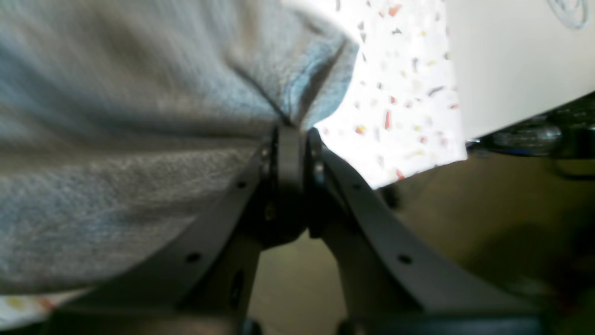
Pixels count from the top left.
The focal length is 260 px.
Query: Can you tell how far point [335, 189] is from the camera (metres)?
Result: 0.086 metres.
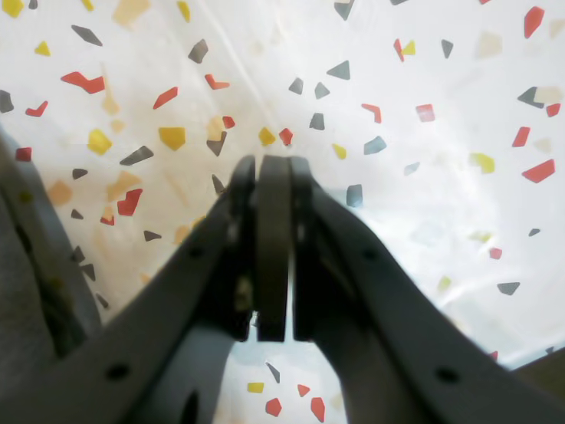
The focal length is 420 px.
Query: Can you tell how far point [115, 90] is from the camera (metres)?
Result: 0.201 metres.
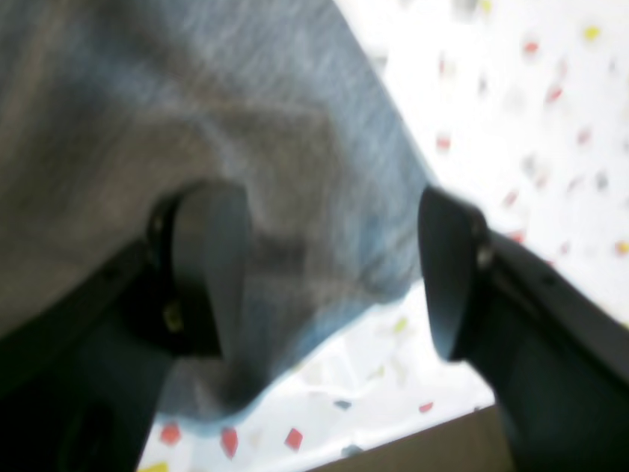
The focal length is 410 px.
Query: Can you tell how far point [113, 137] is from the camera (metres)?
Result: 0.130 metres.
